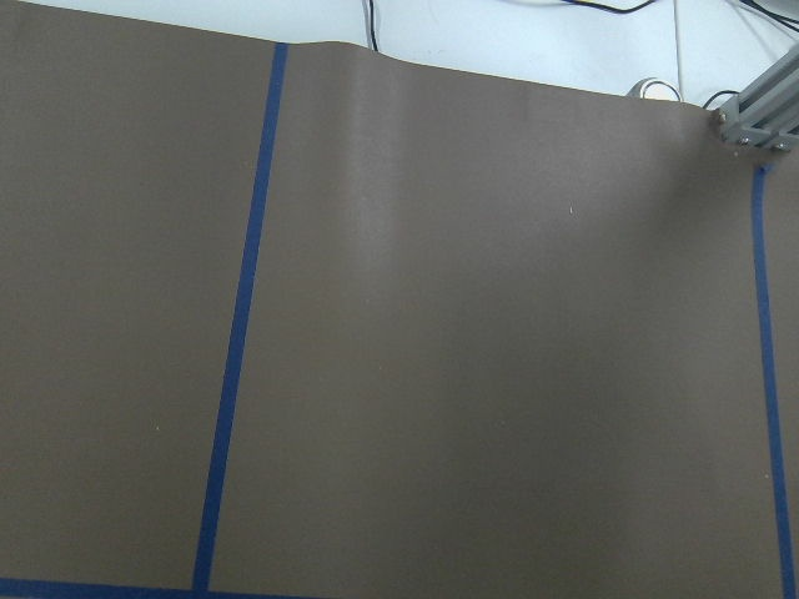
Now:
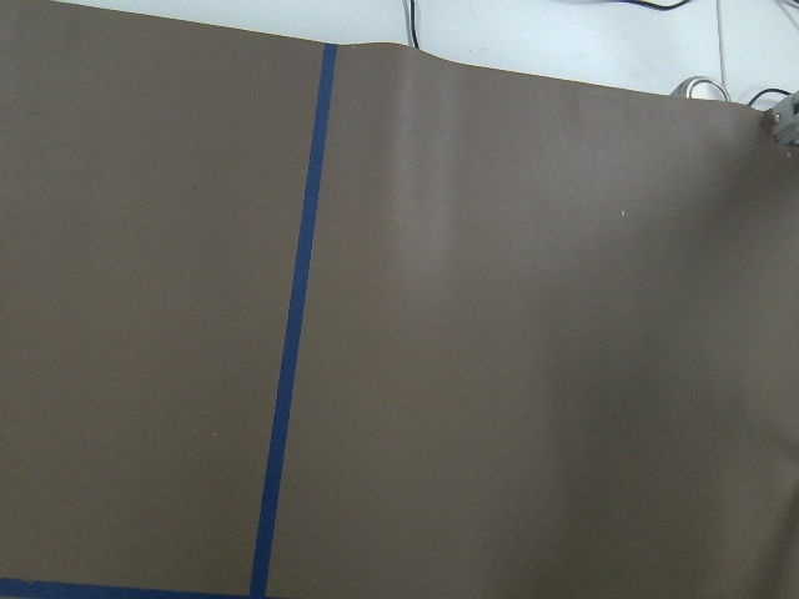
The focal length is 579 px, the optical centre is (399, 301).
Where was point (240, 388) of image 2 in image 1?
[184, 385]
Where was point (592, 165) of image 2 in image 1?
[541, 163]
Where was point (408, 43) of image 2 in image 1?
[365, 43]
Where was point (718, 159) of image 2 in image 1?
[666, 157]
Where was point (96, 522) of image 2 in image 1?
[36, 519]
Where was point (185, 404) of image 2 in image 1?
[128, 401]
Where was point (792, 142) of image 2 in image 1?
[738, 141]
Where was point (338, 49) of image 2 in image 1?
[290, 48]
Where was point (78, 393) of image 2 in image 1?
[19, 390]
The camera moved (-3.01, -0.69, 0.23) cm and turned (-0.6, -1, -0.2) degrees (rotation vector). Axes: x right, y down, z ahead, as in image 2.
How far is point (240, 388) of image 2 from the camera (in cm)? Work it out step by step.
Same point in image 1: (184, 385)
Lens distortion: small
Corrected for the turn = (184, 385) rotated by (0.6, 1, 0.2) degrees = (195, 378)
Shift in x = 195 - 240 = -45 px
Pixels from centre = 195 - 399 = -204 px
Depth = (focal length × move right - pixels from centre × move ahead) / shift = (579 × (-3.01) - (-204) × 0.23) / (-45) = (-1742.79 - (-46.92)) / (-45) = -1695.87 / (-45) = 37.7 cm
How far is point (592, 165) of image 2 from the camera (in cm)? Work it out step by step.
Same point in image 1: (541, 163)
Lens distortion: small
Corrected for the turn = (541, 163) rotated by (0.6, 1, 0.2) degrees = (553, 156)
Shift in x = 553 - 592 = -39 px
Pixels from centre = 553 - 399 = 154 px
Depth = (focal length × move right - pixels from centre × move ahead) / shift = (579 × (-3.01) - 154 × 0.23) / (-39) = (-1742.79 - 35.42) / (-39) = -1778.21 / (-39) = 45.6 cm
